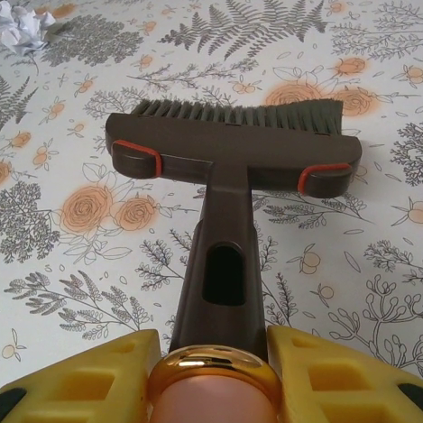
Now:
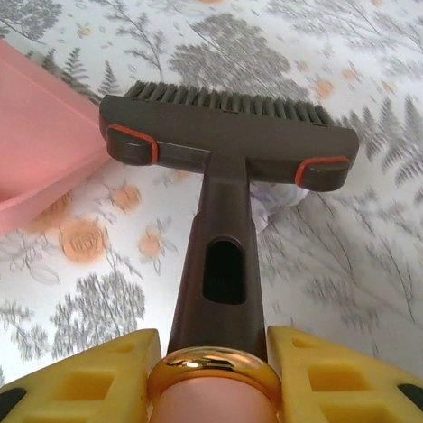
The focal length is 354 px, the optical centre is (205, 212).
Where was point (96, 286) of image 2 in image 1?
[6, 195]
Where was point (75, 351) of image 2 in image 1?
out of view
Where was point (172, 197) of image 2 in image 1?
[52, 126]
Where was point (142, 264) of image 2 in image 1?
[36, 170]
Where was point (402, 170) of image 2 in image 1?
[212, 45]
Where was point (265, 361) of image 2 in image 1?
on the gripper
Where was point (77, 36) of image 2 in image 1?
out of view
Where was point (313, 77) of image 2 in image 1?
[141, 23]
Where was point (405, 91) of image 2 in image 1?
[207, 3]
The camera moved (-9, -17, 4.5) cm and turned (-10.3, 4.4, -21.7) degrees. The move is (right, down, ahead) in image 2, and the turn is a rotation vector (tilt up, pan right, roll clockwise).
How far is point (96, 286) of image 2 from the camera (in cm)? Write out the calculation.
Match in image 1: (6, 195)
Lens distortion: small
Without the rotation = (6, 195) rotated by (10.3, -4.4, 21.7) degrees = (-6, 43)
Disparity in y = 43 − 286 = -243 px
Pixels from centre = 43 − 212 = -169 px
Depth = (focal length × move down − pixels from centre × move ahead) ÷ disparity = (354 × (-17) − (-169) × 4.5) ÷ (-243) = (-6018 − (-760.5)) ÷ (-243) = -5257.5 ÷ (-243) = 21.6 cm
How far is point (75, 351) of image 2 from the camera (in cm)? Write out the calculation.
Match in image 1: out of view, so can't triangulate
Estimated depth ≈ 20.0 cm
